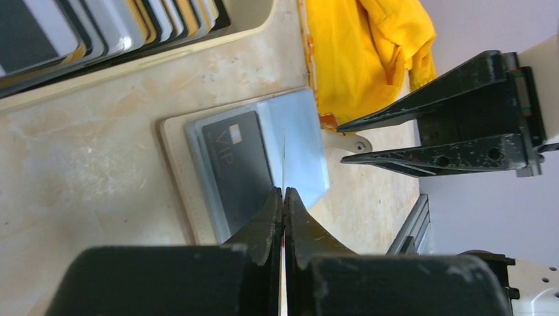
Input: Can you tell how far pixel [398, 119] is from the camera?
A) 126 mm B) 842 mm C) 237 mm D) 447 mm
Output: C) 237 mm
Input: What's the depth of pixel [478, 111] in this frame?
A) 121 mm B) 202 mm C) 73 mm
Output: B) 202 mm
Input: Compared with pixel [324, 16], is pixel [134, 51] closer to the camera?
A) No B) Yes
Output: B) Yes
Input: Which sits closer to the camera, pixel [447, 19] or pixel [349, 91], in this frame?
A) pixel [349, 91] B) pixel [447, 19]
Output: A) pixel [349, 91]
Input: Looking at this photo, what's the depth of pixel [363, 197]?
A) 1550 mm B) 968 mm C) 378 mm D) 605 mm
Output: C) 378 mm
